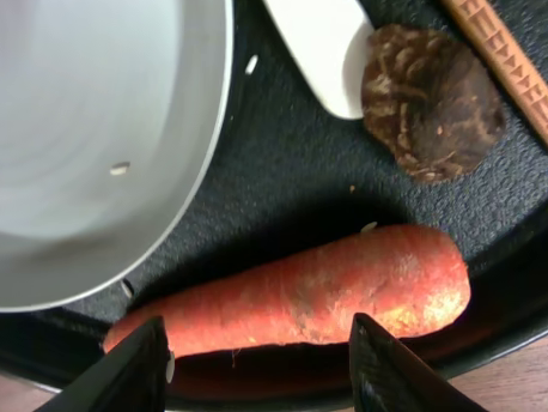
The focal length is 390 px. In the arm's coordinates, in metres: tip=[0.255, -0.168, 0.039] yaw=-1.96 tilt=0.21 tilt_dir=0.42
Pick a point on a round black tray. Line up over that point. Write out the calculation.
Round black tray: at (297, 173)
Where the gripper would land: (272, 281)
Offset right in the picture ~ 0.005 m
Offset up in the picture ~ 0.030 m
Picture right, in the arm's axes = (cos(yaw), sin(yaw)) = (cos(-1.96), sin(-1.96)) = (-0.379, -0.925)
Picture up, in the arm's axes = (-sin(yaw), cos(yaw)) = (0.925, -0.379)
Move = offset right * picture right + offset up * picture up = 0.005 * (-0.379, -0.925) + 0.030 * (0.925, -0.379) = (0.026, -0.016) m
New position = tip + move = (0.255, -0.168) + (0.026, -0.016) = (0.281, -0.184) m
Length of the move = sqrt(0.026**2 + (-0.016)**2) = 0.031 m
Lined up before the move (within 0.02 m)? 0.031 >= 0.02, so no
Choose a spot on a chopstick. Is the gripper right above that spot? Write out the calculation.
Chopstick: at (506, 65)
Where the gripper would land: (272, 281)
Offset right in the picture ~ 0.061 m
Offset up in the picture ~ 0.064 m
Picture right, in the arm's axes = (cos(yaw), sin(yaw)) = (cos(-1.96), sin(-1.96)) = (-0.379, -0.925)
Picture up, in the arm's axes = (-sin(yaw), cos(yaw)) = (0.925, -0.379)
Move = offset right * picture right + offset up * picture up = 0.061 * (-0.379, -0.925) + 0.064 * (0.925, -0.379) = (0.036, -0.081) m
New position = tip + move = (0.255, -0.168) + (0.036, -0.081) = (0.291, -0.249) m
Length of the move = sqrt(0.036**2 + (-0.081)**2) = 0.089 m
Lined up (within 0.02 m)? 0.089 >= 0.02, so no
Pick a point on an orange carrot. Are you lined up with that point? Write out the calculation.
Orange carrot: at (297, 292)
Where the gripper would land: (272, 281)
Offset right in the picture ~ 0.008 m
Offset up in the picture ~ 0.000 m
Picture right, in the arm's axes = (cos(yaw), sin(yaw)) = (cos(-1.96), sin(-1.96)) = (-0.379, -0.925)
Picture up, in the arm's axes = (-sin(yaw), cos(yaw)) = (0.925, -0.379)
Move = offset right * picture right + offset up * picture up = 0.008 * (-0.379, -0.925) + 0.000 * (0.925, -0.379) = (-0.003, -0.007) m
New position = tip + move = (0.255, -0.168) + (-0.003, -0.007) = (0.252, -0.175) m
Length of the move = sqrt((-0.003)**2 + (-0.007)**2) = 0.008 m
Lined up (within 0.02 m)? 0.008 < 0.02, so yes
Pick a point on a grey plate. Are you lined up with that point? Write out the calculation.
Grey plate: at (34, 137)
Where the gripper would land: (272, 281)
Offset right in the picture ~ -0.086 m
Offset up in the picture ~ 0.039 m
Picture right, in the arm's axes = (cos(yaw), sin(yaw)) = (cos(-1.96), sin(-1.96)) = (-0.379, -0.925)
Picture up, in the arm's axes = (-sin(yaw), cos(yaw)) = (0.925, -0.379)
Move = offset right * picture right + offset up * picture up = -0.086 * (-0.379, -0.925) + 0.039 * (0.925, -0.379) = (0.069, 0.065) m
New position = tip + move = (0.255, -0.168) + (0.069, 0.065) = (0.324, -0.103) m
Length of the move = sqrt(0.069**2 + 0.065**2) = 0.095 m
Lined up (within 0.02 m)? 0.095 >= 0.02, so no
